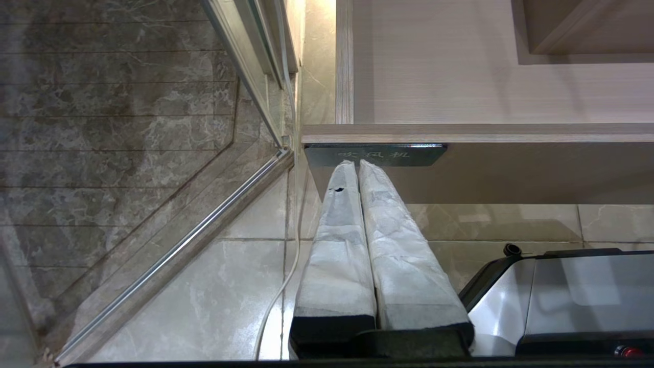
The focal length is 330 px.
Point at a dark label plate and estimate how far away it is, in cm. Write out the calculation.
Location: (325, 154)
Opposite edges: (306, 155), (441, 155)
Apparent size = 441 − 306 = 135 px
Physical size ≈ 8.5 cm
Distance = focal length × physical size / apparent size = 330 × 8.5 / 135 = 20.8 cm
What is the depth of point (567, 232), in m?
0.582
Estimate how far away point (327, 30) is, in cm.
68.2
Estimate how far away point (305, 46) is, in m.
0.685
